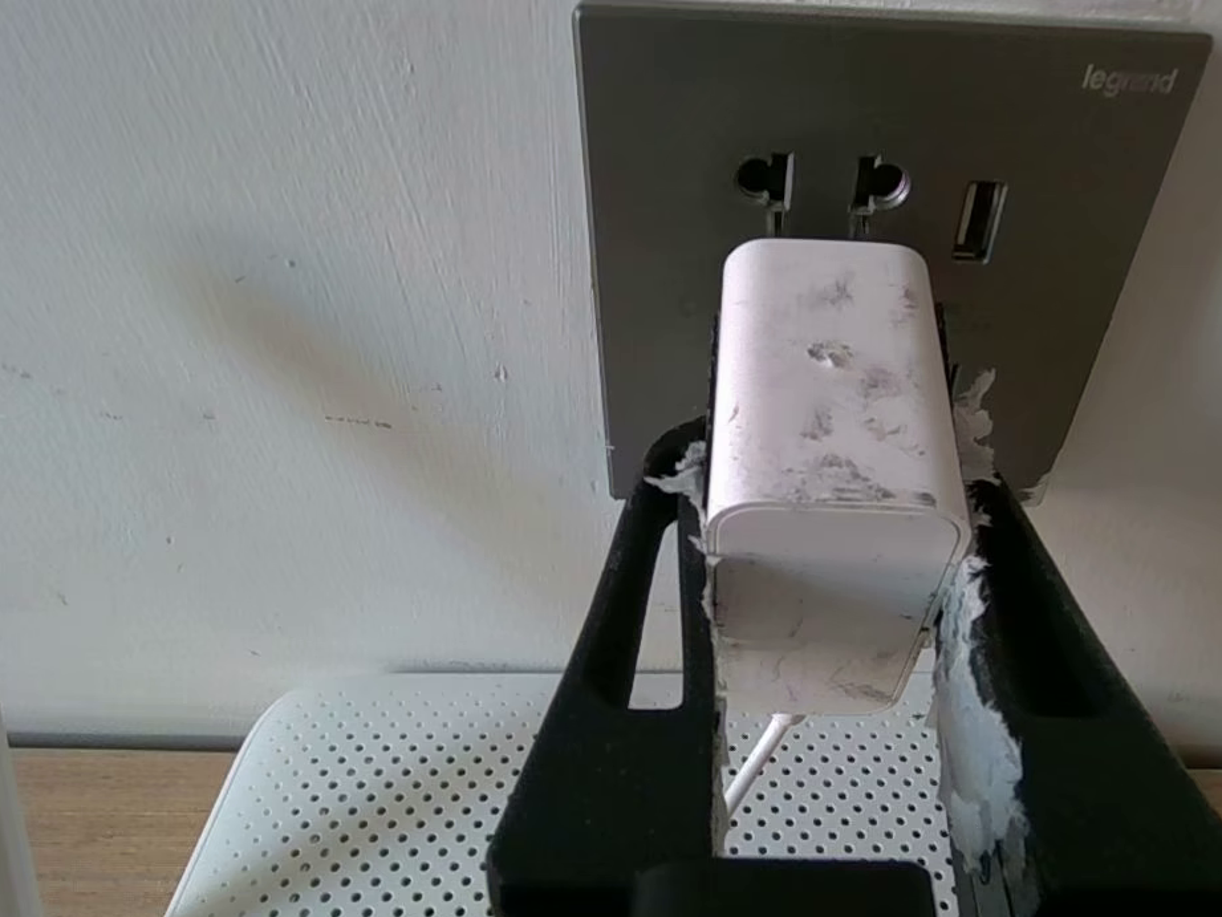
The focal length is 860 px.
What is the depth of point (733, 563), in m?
0.102
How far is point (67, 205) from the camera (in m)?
0.143
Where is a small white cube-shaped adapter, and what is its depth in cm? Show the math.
Location: (836, 528)
Opposite edges: (709, 476), (959, 476)
Size in the image = 959 - 709 = 250 px
Actual size: about 2.9 cm
Depth = focal length * actual size / size in the image = 860 * 2.9 / 250 = 10.0 cm
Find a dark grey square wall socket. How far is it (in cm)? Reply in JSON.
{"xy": [954, 137], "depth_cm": 12.5}
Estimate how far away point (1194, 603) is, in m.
0.202
